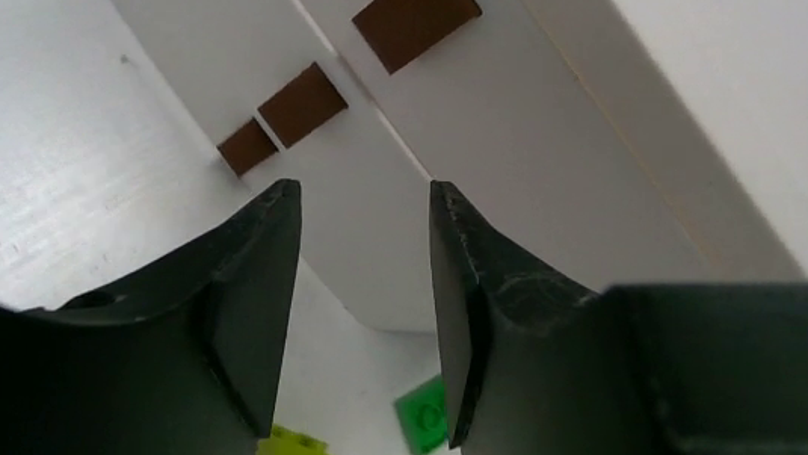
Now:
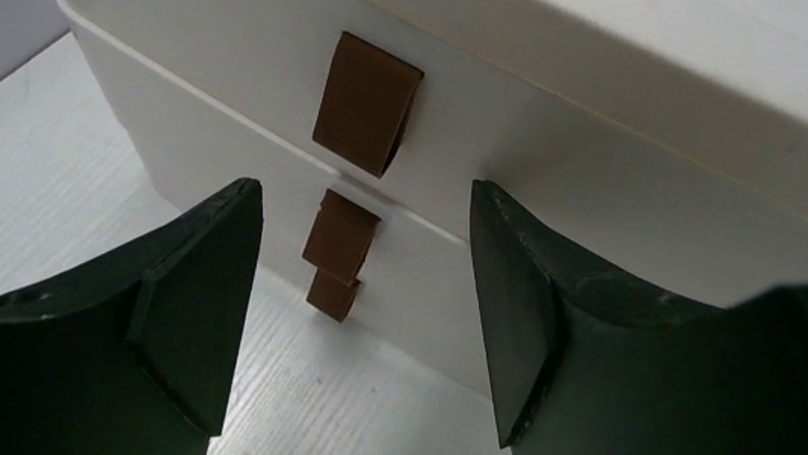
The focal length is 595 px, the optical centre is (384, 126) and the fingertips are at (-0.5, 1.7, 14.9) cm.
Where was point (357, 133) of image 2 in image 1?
[392, 35]
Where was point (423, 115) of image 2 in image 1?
[457, 44]
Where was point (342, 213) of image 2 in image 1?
[317, 88]
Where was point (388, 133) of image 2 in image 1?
[419, 47]
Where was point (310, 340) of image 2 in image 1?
[201, 181]
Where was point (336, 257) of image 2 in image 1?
[287, 122]
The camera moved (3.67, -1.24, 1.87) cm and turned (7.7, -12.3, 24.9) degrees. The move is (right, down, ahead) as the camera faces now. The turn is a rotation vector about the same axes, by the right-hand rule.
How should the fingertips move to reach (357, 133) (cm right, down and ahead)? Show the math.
Match in image 1: (392, 35)
Lens distortion: small
With the camera's turn undone = (392, 35) rotated by (-7.7, 12.3, -24.9) degrees = (495, 90)
Parallax in x = 495 − 357 = 138 px
Pixels from centre = 495 − 384 = 111 px
Depth = (focal length × move right − pixels from centre × move ahead) / parallax = (595 × 3.67 − 111 × 1.87) / 138 = (2183.65 − 207.57) / 138 = 1976.08 / 138 = 14.3 cm
Right of the camera = (x − centre x) × depth / focal length = (357 − 384) × 14.3 / 595 = -0.6 cm
Down from the camera = (y − centre y) × depth / focal length = (133 − 126) × 14.3 / 595 = 0.2 cm
From the fingertips = (right, down, depth) − fingertips = (-0.6, 0.2, 14.3) − (-0.5, 1.7, 14.9) = (-0.1, -1.5, -0.6) cm
Between the fingers? maybe
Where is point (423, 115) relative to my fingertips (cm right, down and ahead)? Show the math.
Match in image 1: (457, 44)
Lens distortion: small
With the camera's turn undone = (457, 44) rotated by (-7.7, 12.3, -24.9) degrees = (560, 69)
Parallax in x = 560 − 423 = 137 px
Pixels from centre = 560 − 384 = 176 px
Depth = (focal length × move right − pixels from centre × move ahead) / parallax = (595 × 3.67 − 176 × 1.87) / 137 = (2183.65 − 329.12) / 137 = 1854.53 / 137 = 13.5 cm
Right of the camera = (x − centre x) × depth / focal length = (423 − 384) × 13.5 / 595 = 0.9 cm
Down from the camera = (y − centre y) × depth / focal length = (115 − 126) × 13.5 / 595 = -0.2 cm
From the fingertips = (right, down, depth) − fingertips = (0.9, -0.2, 13.5) − (-0.5, 1.7, 14.9) = (1.4, -1.9, -1.4) cm
Between the fingers? no
